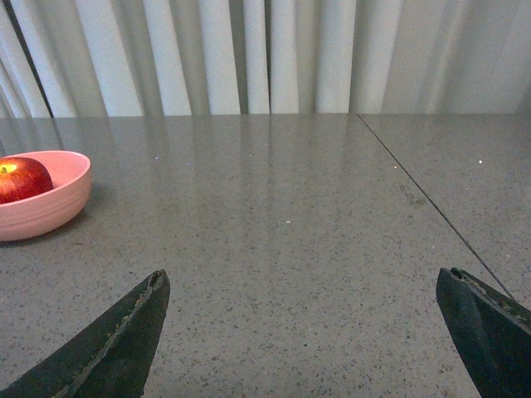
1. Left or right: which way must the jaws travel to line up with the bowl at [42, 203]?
left
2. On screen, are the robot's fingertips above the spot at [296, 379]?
yes
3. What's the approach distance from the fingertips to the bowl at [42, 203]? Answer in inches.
7.1in
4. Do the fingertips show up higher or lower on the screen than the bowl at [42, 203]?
lower
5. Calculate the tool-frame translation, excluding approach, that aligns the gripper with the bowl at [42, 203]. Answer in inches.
left by 8.3in; down by 3.1in
